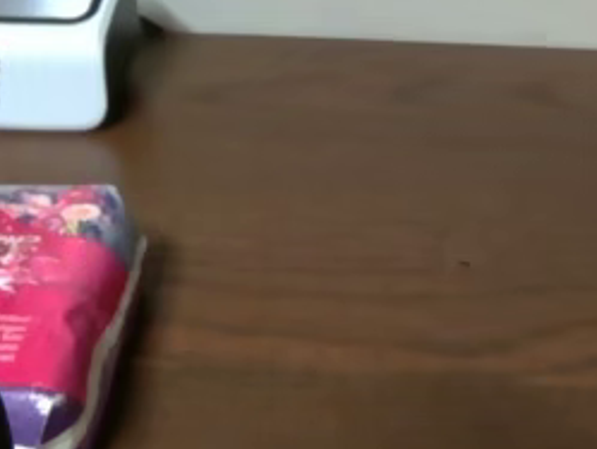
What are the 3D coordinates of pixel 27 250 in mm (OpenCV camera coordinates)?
(-99, 9, 302)

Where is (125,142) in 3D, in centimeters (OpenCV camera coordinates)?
(-10.3, -5.1, 48.7)

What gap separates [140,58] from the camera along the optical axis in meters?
0.59

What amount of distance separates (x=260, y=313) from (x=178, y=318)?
3.6cm

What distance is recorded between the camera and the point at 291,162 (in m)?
0.46

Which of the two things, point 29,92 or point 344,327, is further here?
point 29,92

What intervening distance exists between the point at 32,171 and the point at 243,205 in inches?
5.04

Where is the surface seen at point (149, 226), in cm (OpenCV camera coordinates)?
(-7.5, 0.0, 41.4)

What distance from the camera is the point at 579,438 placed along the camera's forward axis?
29.3 cm

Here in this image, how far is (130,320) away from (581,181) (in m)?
0.26

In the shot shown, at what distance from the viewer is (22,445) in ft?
0.84

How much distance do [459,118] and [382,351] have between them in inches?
8.48

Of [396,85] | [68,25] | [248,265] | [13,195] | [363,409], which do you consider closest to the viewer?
[363,409]

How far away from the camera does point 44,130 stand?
499 millimetres

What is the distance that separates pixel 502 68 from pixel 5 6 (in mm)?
336

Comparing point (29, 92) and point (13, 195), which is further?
point (29, 92)

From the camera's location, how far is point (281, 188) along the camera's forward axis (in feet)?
1.44

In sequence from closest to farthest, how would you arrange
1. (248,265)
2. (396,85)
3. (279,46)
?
(248,265) → (396,85) → (279,46)

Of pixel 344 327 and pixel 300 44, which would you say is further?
pixel 300 44

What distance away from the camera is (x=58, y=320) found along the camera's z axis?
277mm

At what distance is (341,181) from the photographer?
17.48 inches

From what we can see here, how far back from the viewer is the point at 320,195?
1.421 feet
